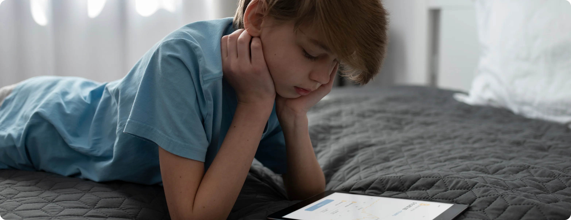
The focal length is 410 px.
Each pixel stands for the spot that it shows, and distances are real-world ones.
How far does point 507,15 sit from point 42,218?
1579 millimetres

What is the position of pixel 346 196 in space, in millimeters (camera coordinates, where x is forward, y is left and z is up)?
(680, -101, -145)

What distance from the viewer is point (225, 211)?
616mm

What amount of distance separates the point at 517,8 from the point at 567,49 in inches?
11.6

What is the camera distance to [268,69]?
67cm

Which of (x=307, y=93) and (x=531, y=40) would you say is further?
(x=531, y=40)

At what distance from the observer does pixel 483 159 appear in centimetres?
85

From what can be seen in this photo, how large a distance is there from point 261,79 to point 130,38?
177cm

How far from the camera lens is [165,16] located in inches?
88.7

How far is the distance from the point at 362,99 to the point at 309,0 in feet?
3.46

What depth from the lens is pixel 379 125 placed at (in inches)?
47.5

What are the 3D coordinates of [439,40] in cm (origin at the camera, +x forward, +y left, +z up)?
(245, -92, 42)

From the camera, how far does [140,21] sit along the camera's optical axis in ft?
7.25

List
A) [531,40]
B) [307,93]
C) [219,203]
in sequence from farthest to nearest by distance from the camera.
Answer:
[531,40], [307,93], [219,203]

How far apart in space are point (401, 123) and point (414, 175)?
0.55 metres

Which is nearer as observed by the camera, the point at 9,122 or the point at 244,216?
the point at 244,216

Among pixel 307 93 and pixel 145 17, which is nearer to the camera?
pixel 307 93

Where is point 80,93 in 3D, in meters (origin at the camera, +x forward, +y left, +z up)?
(0.89, 0.45, 0.04)

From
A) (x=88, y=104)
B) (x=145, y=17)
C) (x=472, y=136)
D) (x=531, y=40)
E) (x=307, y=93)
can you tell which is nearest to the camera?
(x=307, y=93)

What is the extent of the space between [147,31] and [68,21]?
38 cm

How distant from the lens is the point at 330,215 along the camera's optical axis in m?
0.59

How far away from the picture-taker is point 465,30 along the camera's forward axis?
2.16 metres

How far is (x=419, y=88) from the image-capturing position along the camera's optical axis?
73.4 inches
